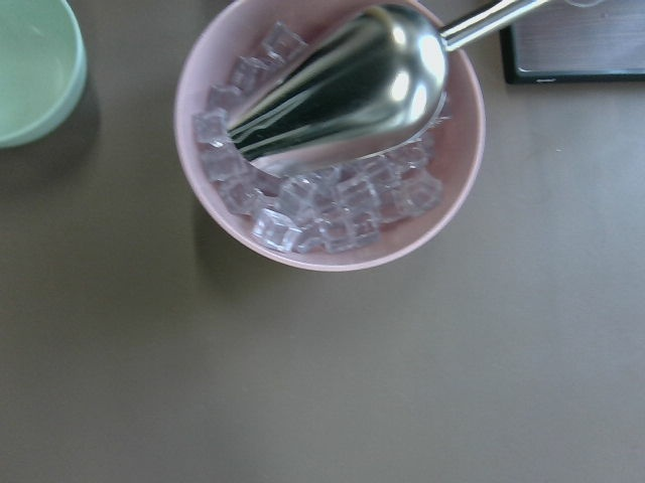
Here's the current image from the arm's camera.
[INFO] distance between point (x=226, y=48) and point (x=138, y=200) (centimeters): 13.6
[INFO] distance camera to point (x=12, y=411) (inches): 13.4
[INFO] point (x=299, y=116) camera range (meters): 0.286
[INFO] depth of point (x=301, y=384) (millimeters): 367
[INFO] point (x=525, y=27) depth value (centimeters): 41.5
